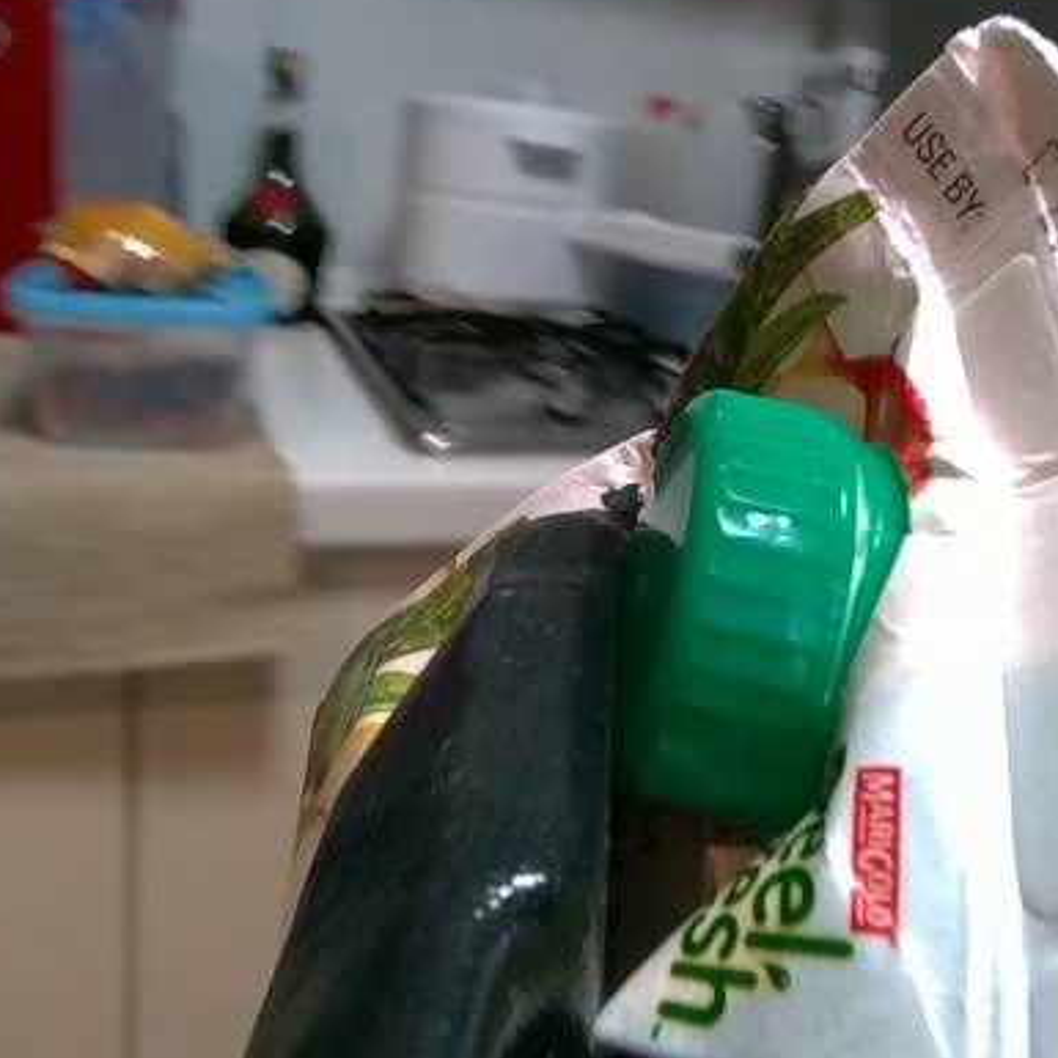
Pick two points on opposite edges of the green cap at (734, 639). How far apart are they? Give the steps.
Real size ≈ 2.8 cm
Opposite edges: (681, 806), (809, 409)
Size in the image = √((809 - 681)² + (806 - 409)²) = 417 px
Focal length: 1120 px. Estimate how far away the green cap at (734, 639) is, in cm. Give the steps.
Distance = focal length · real size / size in the image = 1120 · 2.8 / 417 = 7.5 cm
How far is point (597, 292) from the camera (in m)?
0.90
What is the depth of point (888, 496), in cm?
7.4
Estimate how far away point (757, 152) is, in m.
1.01
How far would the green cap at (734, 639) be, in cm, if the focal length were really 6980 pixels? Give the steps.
Distance = focal length · real size / size in the image = 6980 · 2.8 / 417 = 46.9 cm
